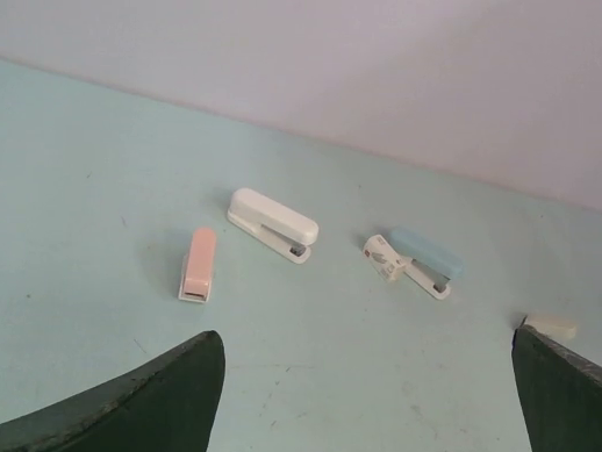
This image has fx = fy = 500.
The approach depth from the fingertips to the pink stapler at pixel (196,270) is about 22.0 cm.
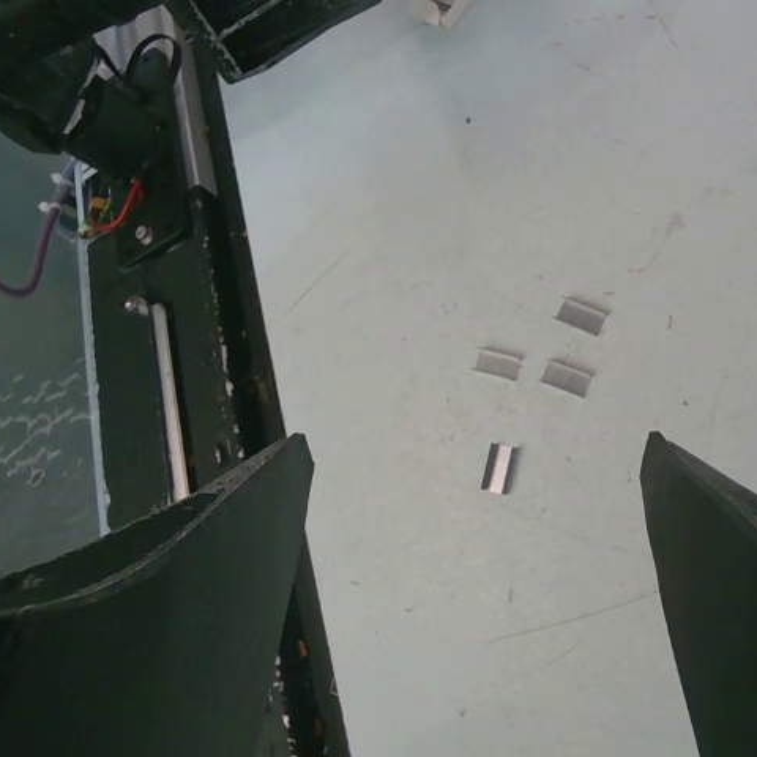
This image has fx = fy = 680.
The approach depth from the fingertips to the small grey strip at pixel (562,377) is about 15.2 cm.
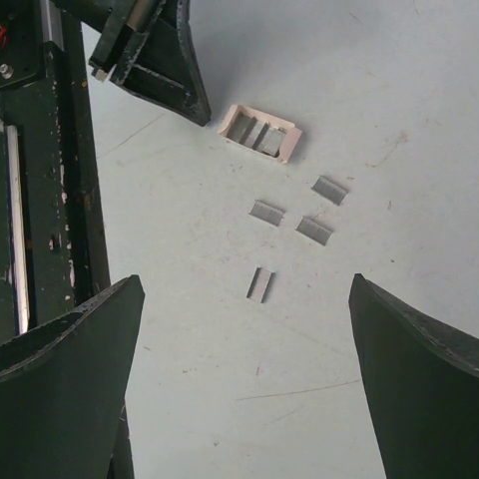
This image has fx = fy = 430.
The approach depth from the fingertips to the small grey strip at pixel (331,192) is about 16.7 cm.
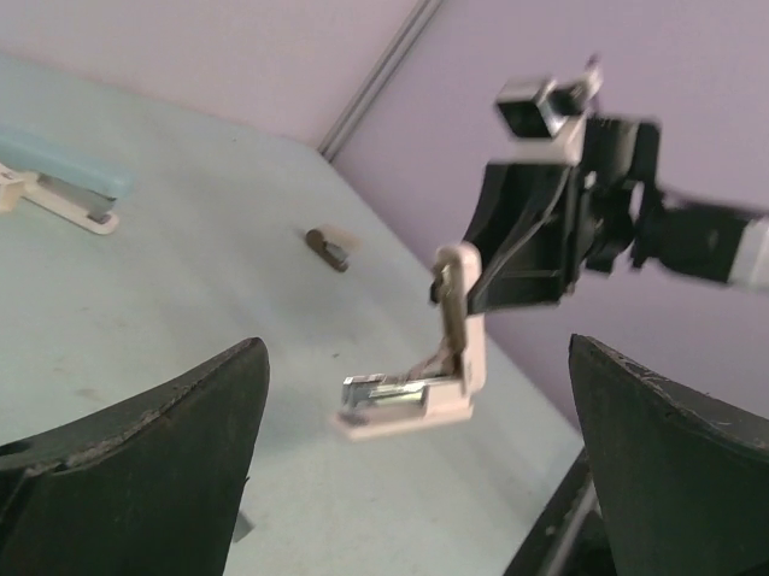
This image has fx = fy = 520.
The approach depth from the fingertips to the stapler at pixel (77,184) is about 23.9 cm.
